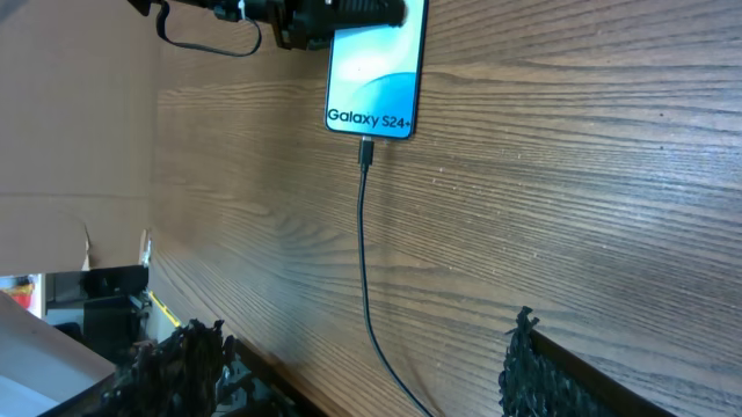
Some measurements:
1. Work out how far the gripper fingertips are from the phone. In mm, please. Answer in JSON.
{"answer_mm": 285}
